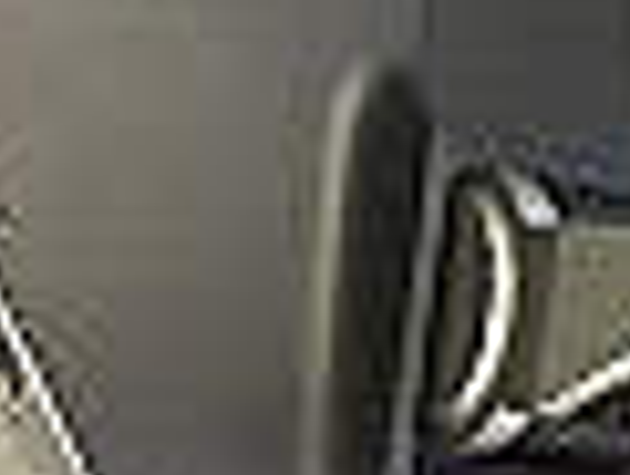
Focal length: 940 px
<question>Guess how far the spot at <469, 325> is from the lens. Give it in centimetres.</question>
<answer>About 38.3 cm.</answer>
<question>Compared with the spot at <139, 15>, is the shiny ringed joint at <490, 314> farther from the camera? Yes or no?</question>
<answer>No.</answer>
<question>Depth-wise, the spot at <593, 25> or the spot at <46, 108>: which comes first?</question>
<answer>The spot at <46, 108>.</answer>
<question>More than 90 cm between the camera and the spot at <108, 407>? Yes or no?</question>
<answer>No.</answer>
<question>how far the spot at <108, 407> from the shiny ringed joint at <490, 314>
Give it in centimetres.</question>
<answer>About 16.5 cm.</answer>
